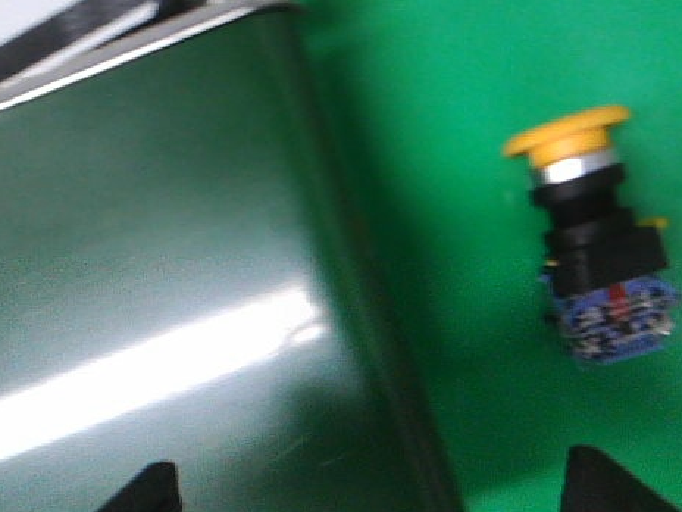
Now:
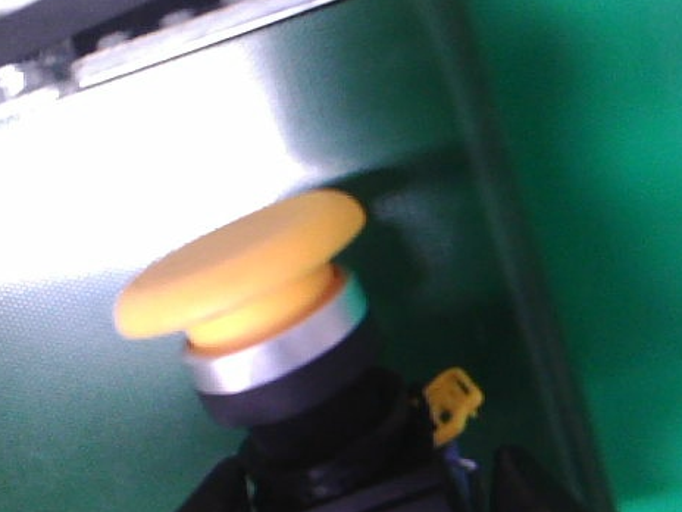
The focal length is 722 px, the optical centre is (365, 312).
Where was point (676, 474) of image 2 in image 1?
[539, 460]
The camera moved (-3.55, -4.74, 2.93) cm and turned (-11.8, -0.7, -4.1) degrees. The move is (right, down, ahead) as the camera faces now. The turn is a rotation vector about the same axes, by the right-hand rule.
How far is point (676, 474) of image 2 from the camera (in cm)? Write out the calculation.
In image 1: (539, 460)
Lens distortion: small
Corrected for the turn = (539, 460) rotated by (11.8, 0.7, 4.1) degrees = (539, 322)
Shift in y = 322 - 474 = -152 px
Pixels from centre = 322 - 312 = 10 px
Depth = (focal length * move down - pixels from centre * move ahead) / shift = (722 * (-4.74) - 10 * 2.93) / (-152) = (-3422.28 - 29.3) / (-152) = -3451.58 / (-152) = 22.7 cm
